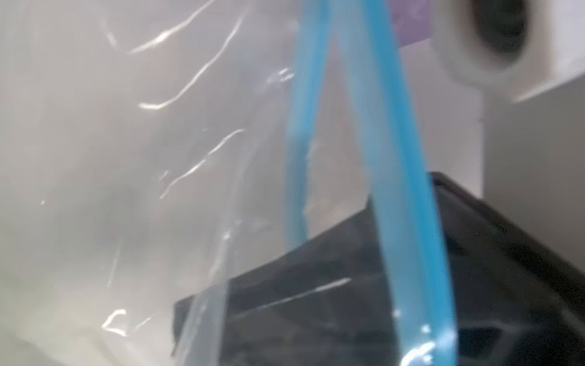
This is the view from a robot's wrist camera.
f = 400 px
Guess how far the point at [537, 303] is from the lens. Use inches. 4.2 inches
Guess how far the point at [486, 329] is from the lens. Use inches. 4.1 inches
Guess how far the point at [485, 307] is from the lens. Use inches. 4.2 inches
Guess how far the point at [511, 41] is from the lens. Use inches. 3.7 inches
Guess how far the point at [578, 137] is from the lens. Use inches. 4.0 inches
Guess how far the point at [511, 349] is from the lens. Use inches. 4.2 inches
